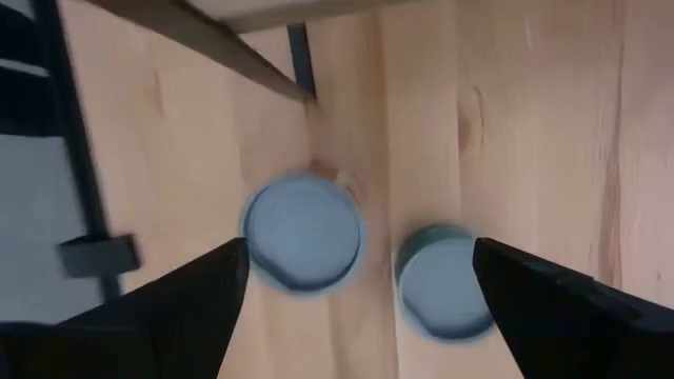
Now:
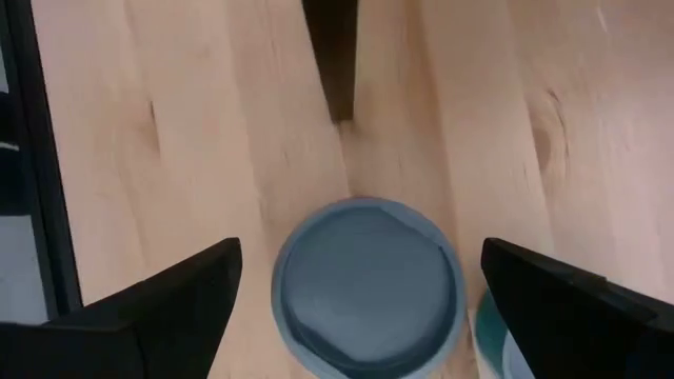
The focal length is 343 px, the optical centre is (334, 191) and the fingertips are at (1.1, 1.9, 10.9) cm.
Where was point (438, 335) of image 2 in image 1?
[347, 267]
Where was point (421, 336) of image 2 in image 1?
[338, 267]
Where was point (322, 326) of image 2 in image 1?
[275, 253]
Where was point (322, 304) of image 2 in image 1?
[274, 239]
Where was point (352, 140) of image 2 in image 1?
[315, 119]
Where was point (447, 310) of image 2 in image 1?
[355, 253]
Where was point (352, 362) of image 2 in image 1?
[292, 279]
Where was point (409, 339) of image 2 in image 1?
[328, 269]
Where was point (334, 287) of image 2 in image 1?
[283, 228]
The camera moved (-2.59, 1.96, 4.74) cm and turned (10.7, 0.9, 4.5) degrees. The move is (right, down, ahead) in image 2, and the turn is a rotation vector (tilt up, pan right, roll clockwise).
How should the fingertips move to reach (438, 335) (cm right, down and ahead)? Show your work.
Same point in image 1: (347, 267)
Lens distortion: small
Without the rotation = (347, 267) rotated by (-10.7, -0.9, -4.5) degrees = (351, 337)
Shift in x = 351 − 438 = -87 px
Pixels from centre = 351 − 334 = 17 px
Depth = (focal length × move right − pixels from centre × move ahead) ÷ shift = (343 × (-2.59) − 17 × 4.74) ÷ (-87) = (-888.37 − 80.58) ÷ (-87) = -968.95 ÷ (-87) = 11.1 cm
Right of the camera = (x − centre x) × depth ÷ focal length = (438 − 334) × 11.1 ÷ 343 = 3.4 cm
Down from the camera = (y − centre y) × depth ÷ focal length = (335 − 191) × 11.1 ÷ 343 = 4.7 cm
Offset = (right, down, depth) − fingertips = (3.4, 4.7, 11.1) − (1.1, 1.9, 10.9) = (2.3, 2.8, 0.2) cm
Between the fingers? no
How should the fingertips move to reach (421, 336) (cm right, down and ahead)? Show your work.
Same point in image 1: (338, 267)
Lens distortion: small
Without the rotation = (338, 267) rotated by (-10.7, -0.9, -4.5) degrees = (342, 337)
Shift in x = 342 − 421 = -79 px
Pixels from centre = 342 − 334 = 8 px
Depth = (focal length × move right − pixels from centre × move ahead) ÷ shift = (343 × (-2.59) − 8 × 4.74) ÷ (-79) = (-888.37 − 37.92) ÷ (-79) = -926.29 ÷ (-79) = 11.7 cm
Right of the camera = (x − centre x) × depth ÷ focal length = (421 − 334) × 11.7 ÷ 343 = 3.0 cm
Down from the camera = (y − centre y) × depth ÷ focal length = (336 − 191) × 11.7 ÷ 343 = 4.9 cm
Offset = (right, down, depth) − fingertips = (3.0, 4.9, 11.7) − (1.1, 1.9, 10.9) = (1.9, 3.0, 0.8) cm
Between the fingers? no
